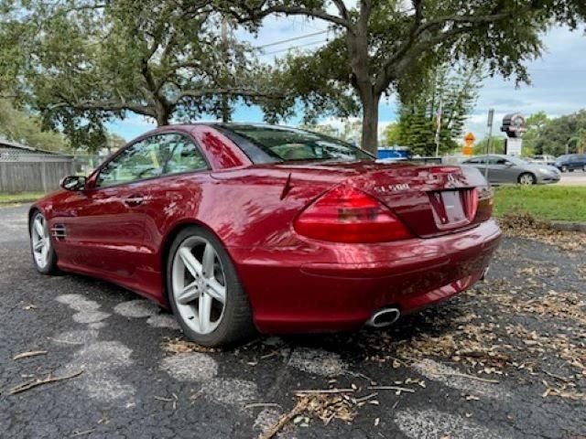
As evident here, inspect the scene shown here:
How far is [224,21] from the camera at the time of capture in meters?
13.1

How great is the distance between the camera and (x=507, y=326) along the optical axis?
10.3 feet

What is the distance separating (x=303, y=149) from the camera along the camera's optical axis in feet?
10.7

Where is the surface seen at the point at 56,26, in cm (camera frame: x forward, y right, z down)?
(1153, -560, -456)

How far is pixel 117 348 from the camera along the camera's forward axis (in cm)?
284

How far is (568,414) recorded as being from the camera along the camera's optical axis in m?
2.09

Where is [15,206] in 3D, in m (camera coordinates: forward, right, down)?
(13.50, -7.70, -0.37)

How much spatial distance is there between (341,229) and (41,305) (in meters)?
2.65

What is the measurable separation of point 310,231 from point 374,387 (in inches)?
31.8

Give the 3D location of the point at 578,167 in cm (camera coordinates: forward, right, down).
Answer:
(3881, 2272, -412)

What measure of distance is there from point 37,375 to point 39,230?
8.75 feet

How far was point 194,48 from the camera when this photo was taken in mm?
13594

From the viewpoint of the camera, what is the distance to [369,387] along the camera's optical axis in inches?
91.9

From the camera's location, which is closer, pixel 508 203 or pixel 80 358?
pixel 80 358

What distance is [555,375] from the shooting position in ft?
8.04

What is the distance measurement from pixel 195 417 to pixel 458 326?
5.89 ft

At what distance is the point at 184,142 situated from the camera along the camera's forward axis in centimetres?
327

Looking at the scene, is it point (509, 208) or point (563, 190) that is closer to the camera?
point (509, 208)

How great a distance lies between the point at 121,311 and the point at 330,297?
190 centimetres

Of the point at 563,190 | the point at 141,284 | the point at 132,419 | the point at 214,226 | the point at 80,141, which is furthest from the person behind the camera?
the point at 80,141

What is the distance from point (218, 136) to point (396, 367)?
175cm

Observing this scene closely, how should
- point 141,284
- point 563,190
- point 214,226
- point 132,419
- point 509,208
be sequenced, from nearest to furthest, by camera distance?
point 132,419, point 214,226, point 141,284, point 509,208, point 563,190

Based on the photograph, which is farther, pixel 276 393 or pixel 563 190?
pixel 563 190
